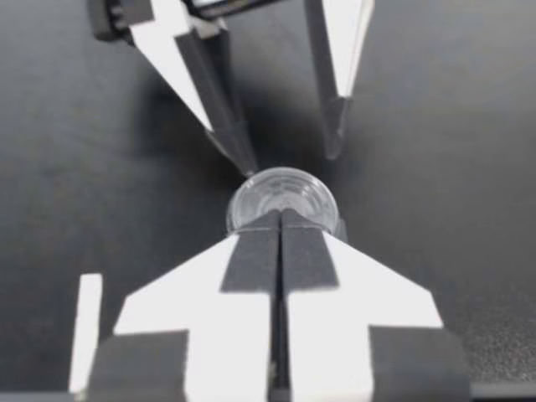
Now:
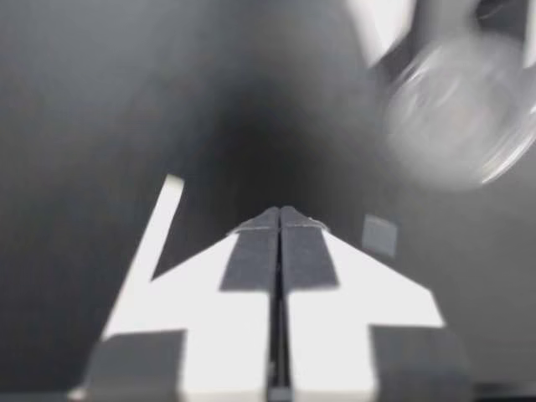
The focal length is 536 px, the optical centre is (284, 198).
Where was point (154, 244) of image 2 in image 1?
[89, 350]
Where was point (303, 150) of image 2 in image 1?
[218, 182]
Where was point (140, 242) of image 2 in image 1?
[74, 353]
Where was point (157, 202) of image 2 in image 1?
[79, 304]
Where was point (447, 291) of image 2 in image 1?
[424, 266]
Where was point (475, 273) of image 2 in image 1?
[449, 233]
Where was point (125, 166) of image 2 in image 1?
[36, 280]
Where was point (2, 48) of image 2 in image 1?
out of view
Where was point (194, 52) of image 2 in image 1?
[74, 131]
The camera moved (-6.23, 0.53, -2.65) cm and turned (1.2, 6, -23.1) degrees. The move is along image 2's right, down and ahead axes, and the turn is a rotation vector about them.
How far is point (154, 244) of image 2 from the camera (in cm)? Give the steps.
Match in image 1: (89, 350)
Lens distortion: small
Corrected for the turn = (89, 350) rotated by (-1.2, -6, 23.1) degrees = (-27, 264)
Shift in x = -27 - 154 = -181 px
Pixels from centre = -27 - 284 = -311 px
Depth = (focal length × move right - pixels from centre × move ahead) / shift = (536 × (-6.23) - (-311) × (-2.65)) / (-181) = (-3339.28 - 824.15) / (-181) = -4163.43 / (-181) = 23.0 cm
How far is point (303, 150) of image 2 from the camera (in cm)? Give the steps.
Match in image 1: (218, 182)
Lens distortion: small
Corrected for the turn = (218, 182) rotated by (-1.2, -6, 23.1) degrees = (171, 156)
Shift in x = 171 - 303 = -132 px
Pixels from centre = 171 - 284 = -113 px
Depth = (focal length × move right - pixels from centre × move ahead) / shift = (536 × (-6.23) - (-113) × (-2.65)) / (-132) = (-3339.28 - 299.45) / (-132) = -3638.73 / (-132) = 27.6 cm
